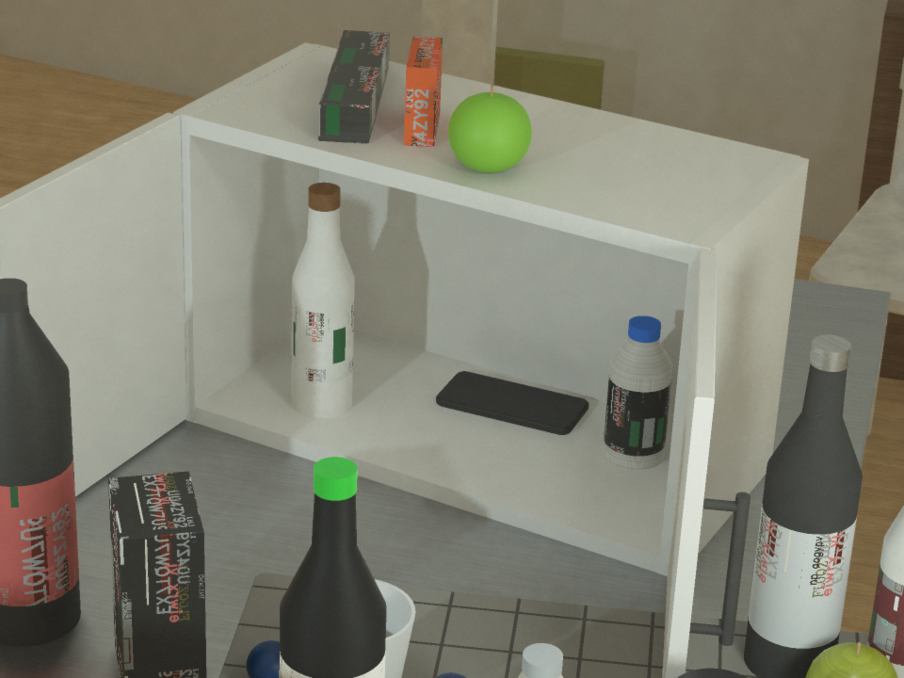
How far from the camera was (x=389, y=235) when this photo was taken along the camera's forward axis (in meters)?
2.221

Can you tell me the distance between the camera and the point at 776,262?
195.0cm

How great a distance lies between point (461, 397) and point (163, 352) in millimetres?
299

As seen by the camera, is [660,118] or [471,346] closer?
[471,346]

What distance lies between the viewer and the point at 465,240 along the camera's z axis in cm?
217.7

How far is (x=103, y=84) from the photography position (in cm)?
505.3

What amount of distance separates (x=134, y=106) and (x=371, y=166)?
311.3cm

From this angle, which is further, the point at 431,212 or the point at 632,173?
the point at 431,212

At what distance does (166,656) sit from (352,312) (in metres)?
0.489

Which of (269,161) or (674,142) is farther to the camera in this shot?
(269,161)

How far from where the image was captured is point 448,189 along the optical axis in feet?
6.180

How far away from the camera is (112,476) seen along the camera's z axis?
80.60 inches

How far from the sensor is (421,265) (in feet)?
7.271

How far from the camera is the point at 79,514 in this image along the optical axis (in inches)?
78.16

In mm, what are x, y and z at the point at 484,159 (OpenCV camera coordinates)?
(28, -154, 1872)

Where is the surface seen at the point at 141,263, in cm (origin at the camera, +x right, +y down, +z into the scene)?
(-28.6, -7.0, 200.2)

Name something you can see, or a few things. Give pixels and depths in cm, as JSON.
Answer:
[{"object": "box", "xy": [423, 91], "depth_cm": 192.5}]

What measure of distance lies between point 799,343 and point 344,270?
557 mm
